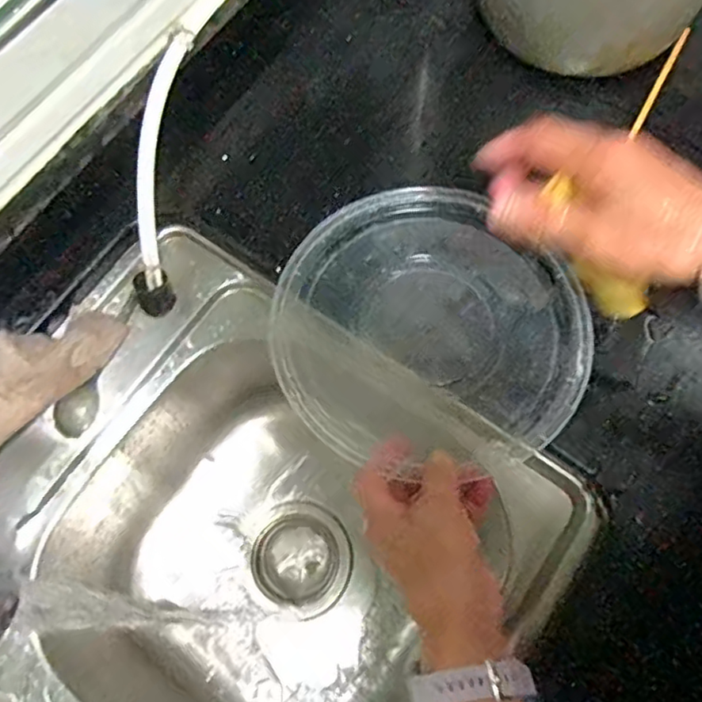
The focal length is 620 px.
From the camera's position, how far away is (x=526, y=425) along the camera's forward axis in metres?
0.45

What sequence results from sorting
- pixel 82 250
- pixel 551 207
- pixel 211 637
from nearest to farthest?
pixel 551 207, pixel 82 250, pixel 211 637

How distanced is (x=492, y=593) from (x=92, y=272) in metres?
0.39

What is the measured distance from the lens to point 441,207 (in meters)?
0.50

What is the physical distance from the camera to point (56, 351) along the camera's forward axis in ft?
1.49

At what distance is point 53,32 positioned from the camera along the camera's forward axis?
0.46 m

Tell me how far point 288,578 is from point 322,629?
0.247 ft

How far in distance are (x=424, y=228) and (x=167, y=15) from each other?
0.27 m

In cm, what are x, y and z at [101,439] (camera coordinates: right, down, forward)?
(-19.5, 6.9, 48.0)

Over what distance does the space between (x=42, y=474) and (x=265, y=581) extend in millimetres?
243

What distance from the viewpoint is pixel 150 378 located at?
50.2 centimetres

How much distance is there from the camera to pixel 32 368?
1.463 feet

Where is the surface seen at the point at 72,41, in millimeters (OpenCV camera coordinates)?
(-212, -236, 469)

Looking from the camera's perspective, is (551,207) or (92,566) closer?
(551,207)

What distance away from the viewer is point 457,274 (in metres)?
0.48

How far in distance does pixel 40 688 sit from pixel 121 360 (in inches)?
9.40

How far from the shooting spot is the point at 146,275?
1.622 feet

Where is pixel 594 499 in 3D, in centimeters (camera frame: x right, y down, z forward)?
(17.5, 10.7, 44.3)

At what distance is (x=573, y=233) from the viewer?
13.04 inches

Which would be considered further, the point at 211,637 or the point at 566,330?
the point at 211,637

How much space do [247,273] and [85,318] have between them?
0.443ft

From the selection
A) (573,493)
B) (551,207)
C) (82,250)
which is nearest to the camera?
(551,207)

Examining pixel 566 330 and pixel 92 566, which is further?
pixel 92 566
